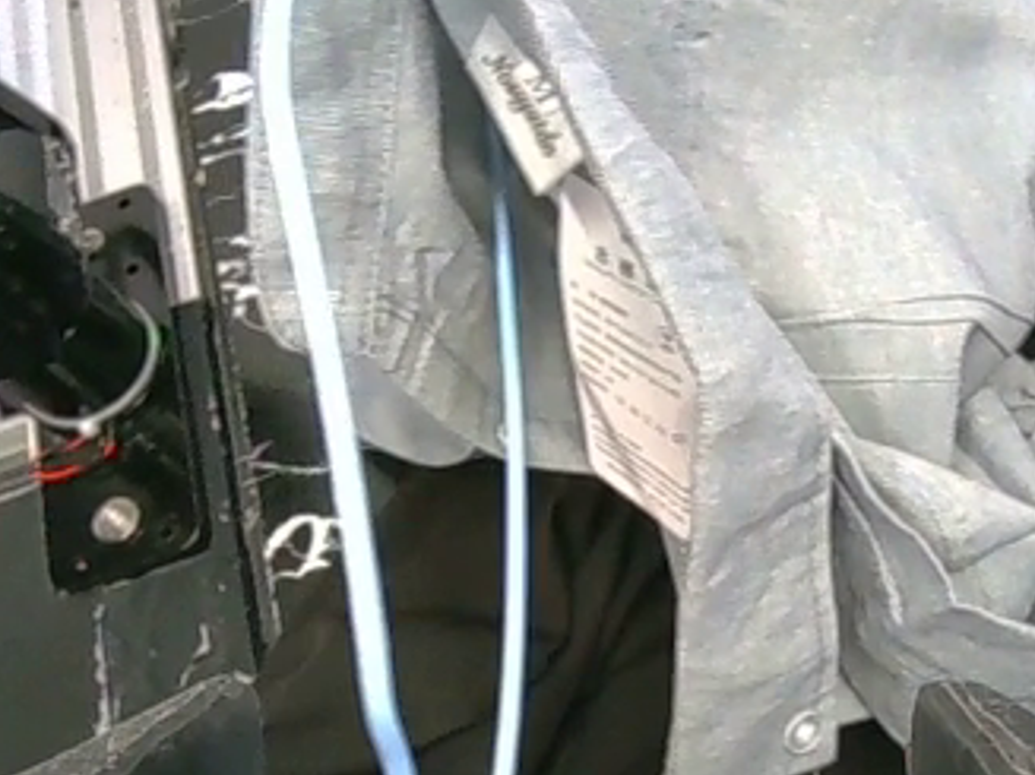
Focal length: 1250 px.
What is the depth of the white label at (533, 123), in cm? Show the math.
Real size ~ 3.3 cm
Edges: (485, 27), (562, 179)
Apparent size = sqrt((562 - 485)**2 + (179 - 27)**2) = 170 px
Depth = focal length * real size / apparent size = 1250 * 3.3 / 170 = 24.3 cm
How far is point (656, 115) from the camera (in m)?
0.327
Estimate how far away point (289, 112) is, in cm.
23.9
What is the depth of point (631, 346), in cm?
28.7
